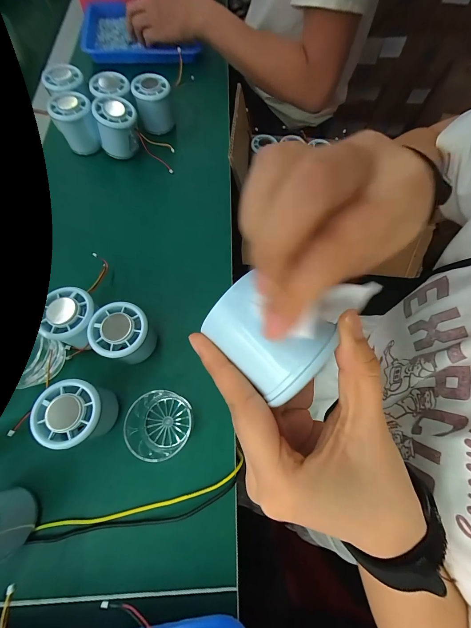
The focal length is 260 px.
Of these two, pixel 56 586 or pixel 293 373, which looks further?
pixel 56 586

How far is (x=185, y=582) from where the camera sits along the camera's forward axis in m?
0.239

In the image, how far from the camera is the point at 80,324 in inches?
10.07

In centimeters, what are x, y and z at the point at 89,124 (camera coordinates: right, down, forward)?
(-21.2, -27.5, 37.4)

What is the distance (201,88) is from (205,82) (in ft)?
0.065

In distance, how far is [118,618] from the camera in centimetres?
20.8

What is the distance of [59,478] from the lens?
26.0 centimetres

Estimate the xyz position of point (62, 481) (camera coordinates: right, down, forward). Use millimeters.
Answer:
(-174, 169, 259)

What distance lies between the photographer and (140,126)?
1.382ft

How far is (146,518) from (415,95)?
167.8 centimetres

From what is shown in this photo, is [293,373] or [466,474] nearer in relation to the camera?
[293,373]

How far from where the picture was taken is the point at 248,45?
1.488 ft

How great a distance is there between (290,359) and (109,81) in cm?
50.1

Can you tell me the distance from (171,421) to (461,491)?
0.789 feet

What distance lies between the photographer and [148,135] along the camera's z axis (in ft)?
1.438

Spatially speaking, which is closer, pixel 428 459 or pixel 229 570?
pixel 428 459

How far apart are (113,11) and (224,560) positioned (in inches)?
37.05

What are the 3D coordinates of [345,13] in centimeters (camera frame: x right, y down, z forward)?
(15.4, -42.2, 36.2)

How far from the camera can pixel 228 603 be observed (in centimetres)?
22.8

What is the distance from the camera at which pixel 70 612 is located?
21.6 cm

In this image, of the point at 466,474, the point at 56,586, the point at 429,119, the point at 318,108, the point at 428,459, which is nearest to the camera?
the point at 466,474

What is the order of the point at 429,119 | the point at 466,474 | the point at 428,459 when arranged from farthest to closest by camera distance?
1. the point at 429,119
2. the point at 428,459
3. the point at 466,474

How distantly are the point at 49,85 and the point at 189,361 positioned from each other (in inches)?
17.93
